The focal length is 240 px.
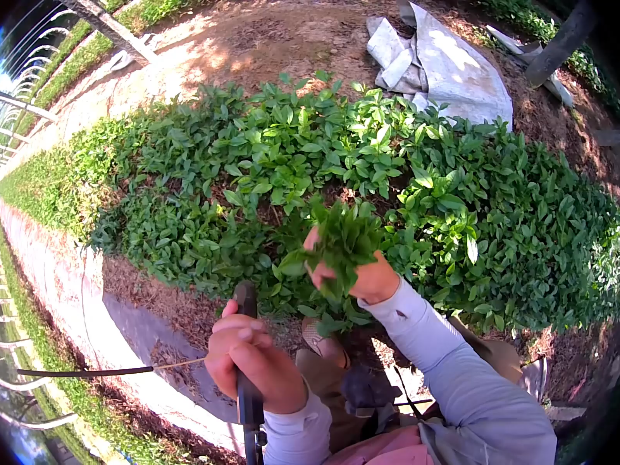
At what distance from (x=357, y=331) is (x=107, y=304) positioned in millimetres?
1233

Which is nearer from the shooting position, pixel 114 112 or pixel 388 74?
pixel 388 74

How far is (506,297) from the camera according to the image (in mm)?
509

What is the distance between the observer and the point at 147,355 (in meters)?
0.780

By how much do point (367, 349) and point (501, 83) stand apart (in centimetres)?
118.1

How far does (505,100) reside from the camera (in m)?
0.587

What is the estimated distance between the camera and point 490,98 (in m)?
0.604

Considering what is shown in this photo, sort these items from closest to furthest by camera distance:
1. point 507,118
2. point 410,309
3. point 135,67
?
point 410,309 < point 507,118 < point 135,67

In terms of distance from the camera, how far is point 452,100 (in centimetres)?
64.1

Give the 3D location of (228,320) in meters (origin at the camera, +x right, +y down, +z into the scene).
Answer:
(-0.071, 0.077, 0.190)

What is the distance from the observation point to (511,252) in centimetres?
47.5

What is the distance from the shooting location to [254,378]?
6.09 inches

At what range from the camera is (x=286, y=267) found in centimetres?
24.2

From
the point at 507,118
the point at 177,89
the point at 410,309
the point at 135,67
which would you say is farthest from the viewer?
the point at 135,67

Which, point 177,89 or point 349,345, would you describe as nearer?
point 349,345

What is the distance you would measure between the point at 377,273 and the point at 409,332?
12.1 centimetres

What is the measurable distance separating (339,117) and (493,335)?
0.982m

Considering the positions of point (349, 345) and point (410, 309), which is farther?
point (349, 345)

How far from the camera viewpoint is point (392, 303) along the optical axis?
28.2 centimetres

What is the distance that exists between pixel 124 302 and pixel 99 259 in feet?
1.253

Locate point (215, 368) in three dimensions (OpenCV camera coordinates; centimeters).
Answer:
(-7.2, 10.5, 15.2)

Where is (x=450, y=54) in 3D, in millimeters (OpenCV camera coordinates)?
(568, -709, 623)

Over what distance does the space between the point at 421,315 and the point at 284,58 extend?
3.249ft
